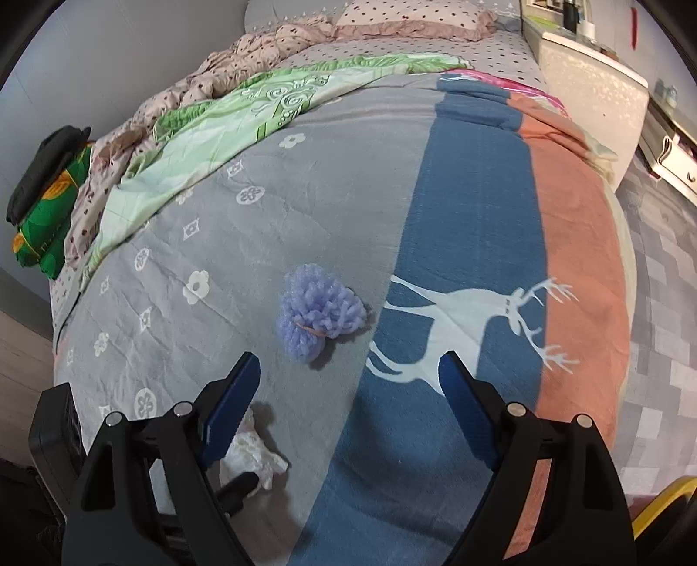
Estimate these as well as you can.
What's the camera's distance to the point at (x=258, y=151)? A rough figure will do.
about 41 cm
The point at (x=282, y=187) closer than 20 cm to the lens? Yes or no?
no
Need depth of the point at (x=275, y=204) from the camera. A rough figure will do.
about 32 cm
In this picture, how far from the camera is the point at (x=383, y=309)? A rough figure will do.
about 21 cm
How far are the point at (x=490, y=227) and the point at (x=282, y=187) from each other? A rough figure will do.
about 26 cm
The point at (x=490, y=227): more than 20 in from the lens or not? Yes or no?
no
